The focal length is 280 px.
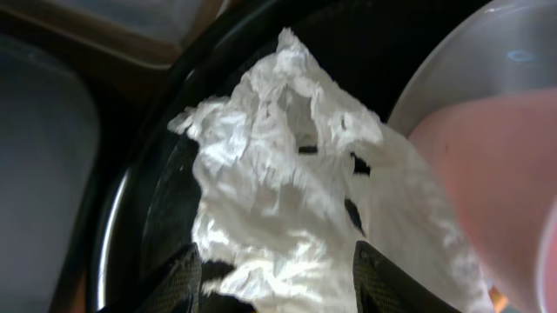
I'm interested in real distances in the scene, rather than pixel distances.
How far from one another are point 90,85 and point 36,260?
9.2 cm

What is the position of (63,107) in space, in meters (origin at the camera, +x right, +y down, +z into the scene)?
(-0.099, -0.023, 0.129)

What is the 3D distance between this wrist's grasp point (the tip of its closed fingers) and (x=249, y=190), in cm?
2.9

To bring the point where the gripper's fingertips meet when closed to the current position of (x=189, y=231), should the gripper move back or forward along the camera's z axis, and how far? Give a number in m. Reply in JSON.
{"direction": "forward", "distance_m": 0.050}

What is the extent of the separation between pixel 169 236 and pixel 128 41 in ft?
0.313

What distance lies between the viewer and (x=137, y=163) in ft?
0.395

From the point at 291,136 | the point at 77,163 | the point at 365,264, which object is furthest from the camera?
the point at 77,163

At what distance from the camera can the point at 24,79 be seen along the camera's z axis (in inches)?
4.91

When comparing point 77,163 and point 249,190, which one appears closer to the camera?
point 249,190

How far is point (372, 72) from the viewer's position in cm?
14.0

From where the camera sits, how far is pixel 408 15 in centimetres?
13.7

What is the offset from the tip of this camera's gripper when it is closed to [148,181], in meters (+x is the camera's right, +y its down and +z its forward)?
(-0.059, -0.023, 0.034)

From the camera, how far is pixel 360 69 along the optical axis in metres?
0.140

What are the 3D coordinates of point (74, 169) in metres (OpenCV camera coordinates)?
(-0.098, 0.006, 0.134)

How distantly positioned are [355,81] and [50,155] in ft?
0.494

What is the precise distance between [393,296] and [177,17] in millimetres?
129

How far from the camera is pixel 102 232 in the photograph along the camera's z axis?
122 millimetres

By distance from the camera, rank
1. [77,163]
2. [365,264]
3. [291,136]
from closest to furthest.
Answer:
[365,264] → [291,136] → [77,163]

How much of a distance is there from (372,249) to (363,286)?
0.011m

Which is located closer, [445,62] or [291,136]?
[291,136]

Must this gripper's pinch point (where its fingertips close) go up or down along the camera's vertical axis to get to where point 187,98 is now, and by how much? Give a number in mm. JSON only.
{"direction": "up", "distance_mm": 59}

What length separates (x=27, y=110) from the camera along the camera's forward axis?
127 millimetres

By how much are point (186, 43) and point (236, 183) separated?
0.066 meters

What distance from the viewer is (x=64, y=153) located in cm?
13.2

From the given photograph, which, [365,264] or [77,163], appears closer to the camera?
[365,264]

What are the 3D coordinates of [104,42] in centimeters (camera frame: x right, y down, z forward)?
(-7.7, -5.1, 12.3)

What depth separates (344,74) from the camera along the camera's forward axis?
13.9cm
